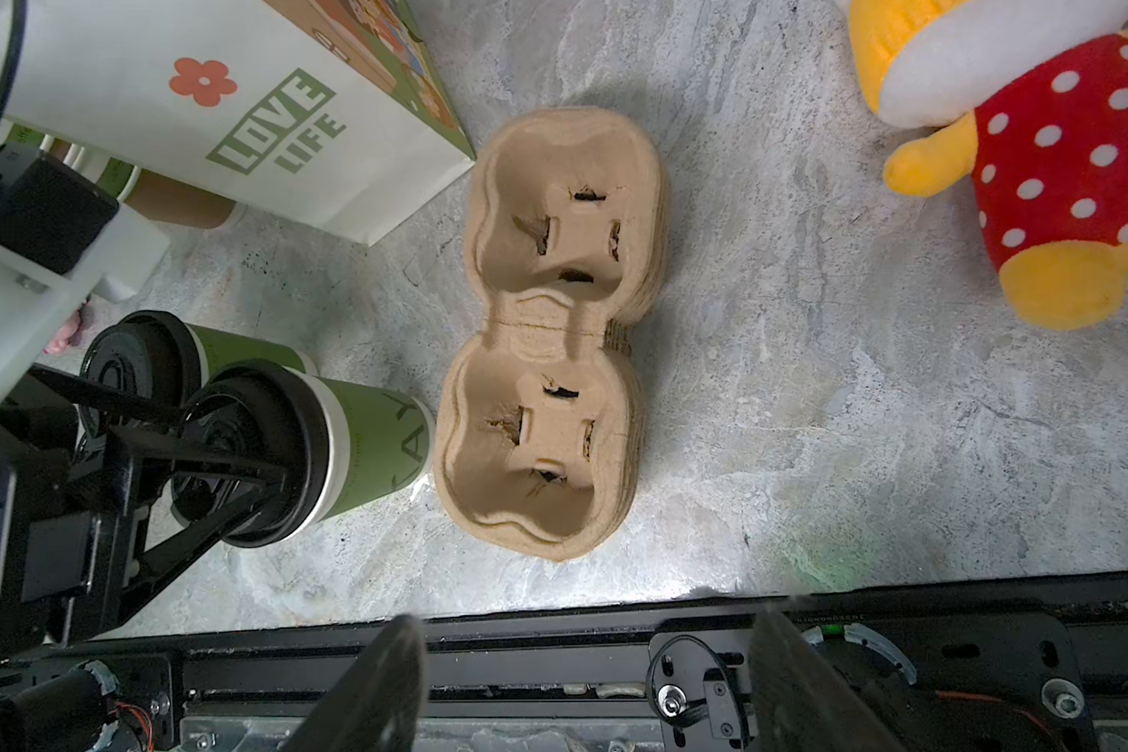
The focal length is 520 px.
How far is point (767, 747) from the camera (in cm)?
7.2
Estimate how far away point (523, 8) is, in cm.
37.5
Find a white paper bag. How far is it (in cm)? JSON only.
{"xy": [187, 56], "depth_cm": 22.8}
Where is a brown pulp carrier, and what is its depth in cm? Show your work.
Position in the image: (545, 330)
Endpoints: (522, 553), (585, 107)
Apparent size = √((585 - 522)² + (553 - 107)²) = 450 px
True size ≈ 21.3 cm
Distance = focal length · true size / apparent size = 520 · 21.3 / 450 = 24.6 cm
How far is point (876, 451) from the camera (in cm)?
27.6
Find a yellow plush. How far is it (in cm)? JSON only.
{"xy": [1061, 120], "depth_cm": 21.1}
